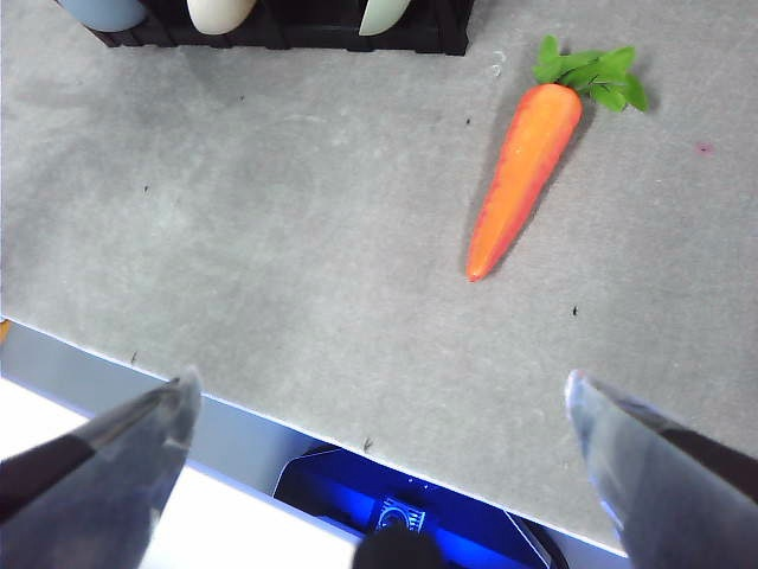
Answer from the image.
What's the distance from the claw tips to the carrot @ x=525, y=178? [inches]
9.9
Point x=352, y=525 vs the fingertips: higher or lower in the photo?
lower
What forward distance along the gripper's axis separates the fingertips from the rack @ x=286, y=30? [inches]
15.7
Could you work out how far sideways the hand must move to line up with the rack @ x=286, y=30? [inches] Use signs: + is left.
3.5
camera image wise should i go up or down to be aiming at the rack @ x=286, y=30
up
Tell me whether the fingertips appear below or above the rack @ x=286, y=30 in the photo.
below
